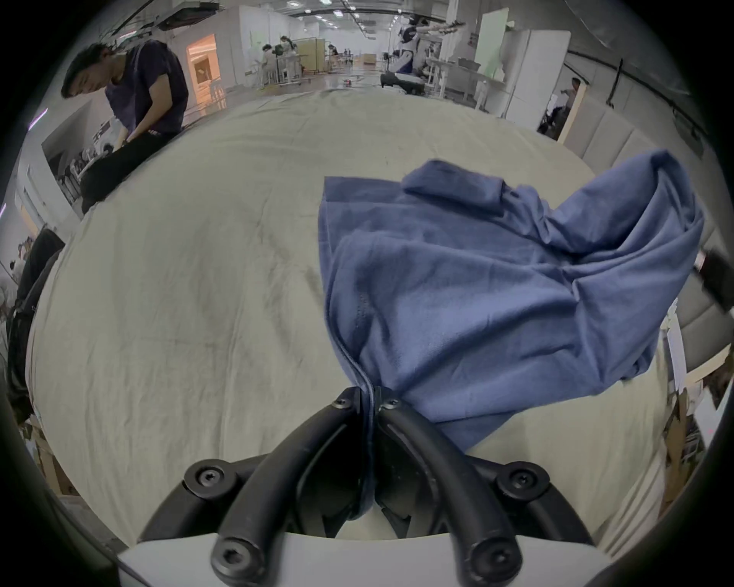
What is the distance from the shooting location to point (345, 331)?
0.437 feet

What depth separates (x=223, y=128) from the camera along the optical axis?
14.18 inches

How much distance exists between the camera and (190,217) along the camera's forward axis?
188 millimetres

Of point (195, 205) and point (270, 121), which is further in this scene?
point (270, 121)

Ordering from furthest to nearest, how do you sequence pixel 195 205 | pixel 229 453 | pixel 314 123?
pixel 314 123 → pixel 195 205 → pixel 229 453

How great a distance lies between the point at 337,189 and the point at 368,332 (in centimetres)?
14.9

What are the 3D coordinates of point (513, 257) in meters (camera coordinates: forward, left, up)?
(0.179, -0.142, 0.037)

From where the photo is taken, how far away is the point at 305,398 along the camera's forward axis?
0.12 meters

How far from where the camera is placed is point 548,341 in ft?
0.44

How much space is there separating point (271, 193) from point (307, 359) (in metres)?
0.18

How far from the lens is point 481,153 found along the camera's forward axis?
31.3cm

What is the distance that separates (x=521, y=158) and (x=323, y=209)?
18.74 inches

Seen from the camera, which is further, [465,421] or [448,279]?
[448,279]

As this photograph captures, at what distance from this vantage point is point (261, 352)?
0.13 m

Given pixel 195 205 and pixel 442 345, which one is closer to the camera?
pixel 442 345

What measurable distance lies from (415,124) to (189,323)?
499 millimetres

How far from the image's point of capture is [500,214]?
0.691ft

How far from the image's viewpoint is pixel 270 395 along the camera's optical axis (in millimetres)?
117

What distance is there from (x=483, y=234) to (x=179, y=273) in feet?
0.96

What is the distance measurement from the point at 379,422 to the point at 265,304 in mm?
111

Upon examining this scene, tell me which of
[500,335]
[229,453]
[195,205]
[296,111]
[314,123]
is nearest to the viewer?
[229,453]

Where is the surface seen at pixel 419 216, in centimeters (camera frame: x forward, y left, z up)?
(19.3, -4.9, 7.3)

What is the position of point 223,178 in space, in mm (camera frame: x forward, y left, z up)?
(226, 195, 158)
